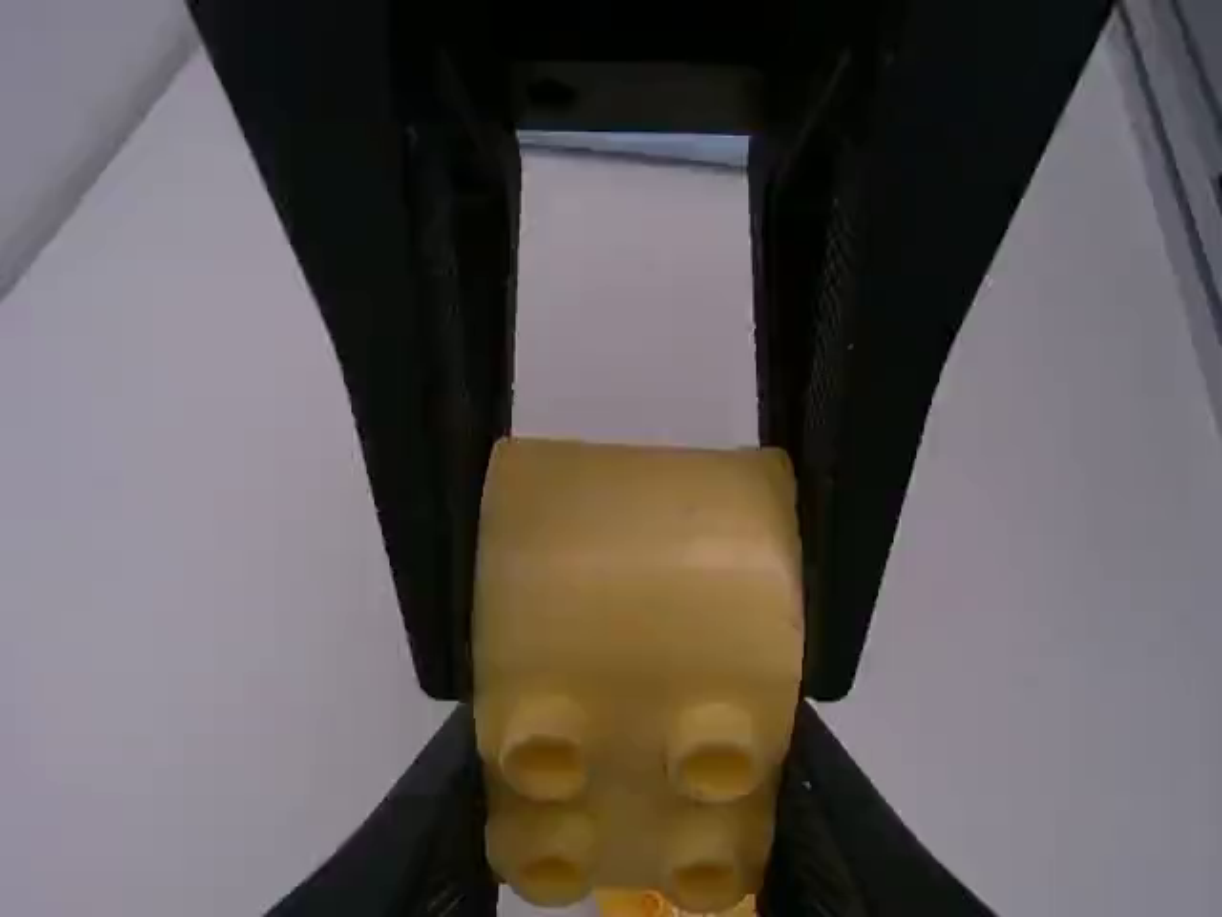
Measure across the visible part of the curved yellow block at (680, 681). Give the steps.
Actual size ≈ 3.1 cm
Edge pixels: (474, 673), (798, 687)
Apparent size = √((798 - 474)² + (687 - 673)²) = 324 px
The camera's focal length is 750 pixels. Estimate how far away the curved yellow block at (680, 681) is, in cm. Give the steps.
Distance = focal length × actual size / apparent size = 750 × 3.1 / 324 = 7.2 cm
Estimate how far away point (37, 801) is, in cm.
29.2
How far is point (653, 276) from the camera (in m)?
0.433
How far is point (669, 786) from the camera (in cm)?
7.3
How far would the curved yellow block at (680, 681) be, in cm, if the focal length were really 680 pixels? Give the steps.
Distance = focal length × actual size / apparent size = 680 × 3.1 / 324 = 6.5 cm
